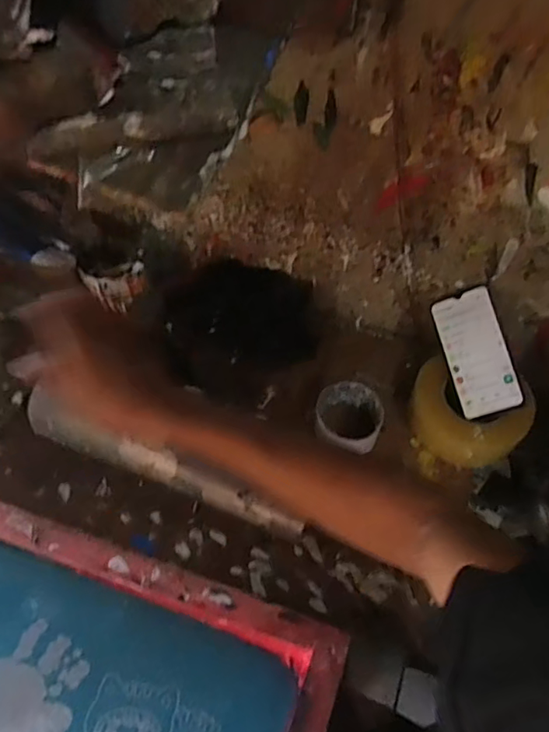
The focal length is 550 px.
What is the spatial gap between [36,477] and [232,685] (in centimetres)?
32.6

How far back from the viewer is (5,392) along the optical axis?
0.698 metres

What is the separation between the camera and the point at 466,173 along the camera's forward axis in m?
0.573

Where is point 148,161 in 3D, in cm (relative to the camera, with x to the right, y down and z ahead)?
(-7.6, -12.3, 35.3)

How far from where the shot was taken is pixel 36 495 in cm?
62.2

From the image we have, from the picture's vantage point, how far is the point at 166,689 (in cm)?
48.2

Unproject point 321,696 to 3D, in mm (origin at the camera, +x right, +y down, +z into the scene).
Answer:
(41, 287, 447)

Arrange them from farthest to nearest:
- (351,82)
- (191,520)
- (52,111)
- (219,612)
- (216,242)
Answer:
(216,242) > (191,520) > (351,82) > (219,612) > (52,111)

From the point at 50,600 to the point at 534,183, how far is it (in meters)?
0.630

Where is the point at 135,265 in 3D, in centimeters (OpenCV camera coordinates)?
(-17.4, -12.3, 71.8)

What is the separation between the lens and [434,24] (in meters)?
0.488

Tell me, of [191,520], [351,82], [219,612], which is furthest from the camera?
[191,520]

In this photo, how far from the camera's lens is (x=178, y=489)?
1.925 ft

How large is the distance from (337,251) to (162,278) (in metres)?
0.254

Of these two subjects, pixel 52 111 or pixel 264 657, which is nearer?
pixel 52 111

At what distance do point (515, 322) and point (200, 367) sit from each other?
0.396m

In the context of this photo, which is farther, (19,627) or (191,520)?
(191,520)

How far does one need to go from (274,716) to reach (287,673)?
3.8cm

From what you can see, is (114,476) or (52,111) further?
(114,476)

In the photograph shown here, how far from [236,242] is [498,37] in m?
0.375

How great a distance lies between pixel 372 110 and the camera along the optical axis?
56.0 cm

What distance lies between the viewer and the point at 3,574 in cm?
54.6

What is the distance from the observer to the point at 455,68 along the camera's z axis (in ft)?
1.668
